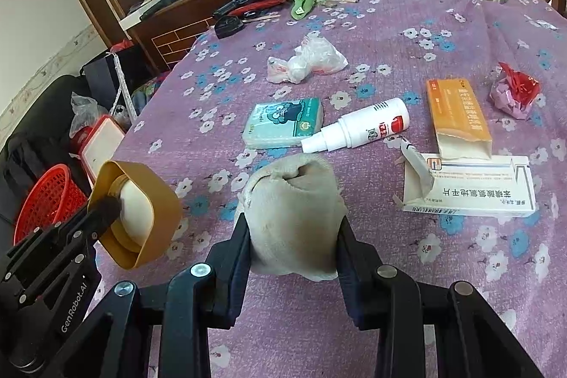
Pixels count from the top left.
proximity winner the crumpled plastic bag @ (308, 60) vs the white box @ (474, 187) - The white box.
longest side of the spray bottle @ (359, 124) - 98 millimeters.
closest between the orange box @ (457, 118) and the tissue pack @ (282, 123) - The orange box.
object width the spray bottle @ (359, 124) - 29 millimeters.
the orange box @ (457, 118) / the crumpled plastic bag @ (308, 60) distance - 185 millimeters.
